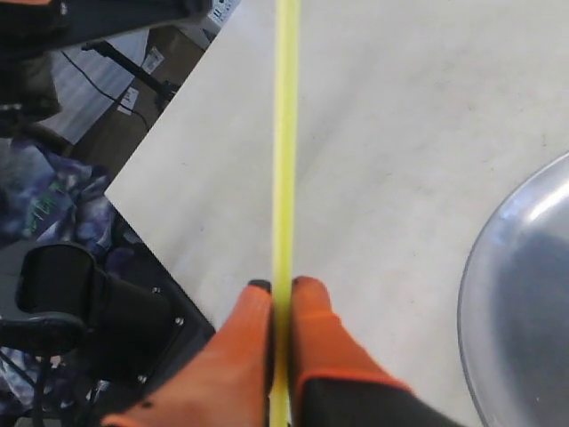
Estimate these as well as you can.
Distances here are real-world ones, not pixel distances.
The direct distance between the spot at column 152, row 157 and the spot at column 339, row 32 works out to 41.5 cm.
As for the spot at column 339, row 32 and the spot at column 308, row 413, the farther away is the spot at column 339, row 32.
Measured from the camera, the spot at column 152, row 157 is 81.9 cm away.
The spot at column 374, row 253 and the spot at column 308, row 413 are 33.5 cm apart.
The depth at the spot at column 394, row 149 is 43.5 cm.
